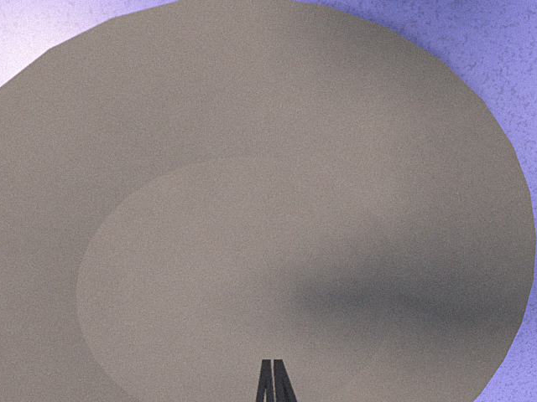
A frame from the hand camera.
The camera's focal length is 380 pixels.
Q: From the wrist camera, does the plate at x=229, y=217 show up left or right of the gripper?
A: My answer: left.
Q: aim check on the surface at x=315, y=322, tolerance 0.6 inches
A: nope
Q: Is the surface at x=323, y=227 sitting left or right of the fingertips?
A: I'd say right.
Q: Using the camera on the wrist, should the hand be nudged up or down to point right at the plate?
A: It's up.
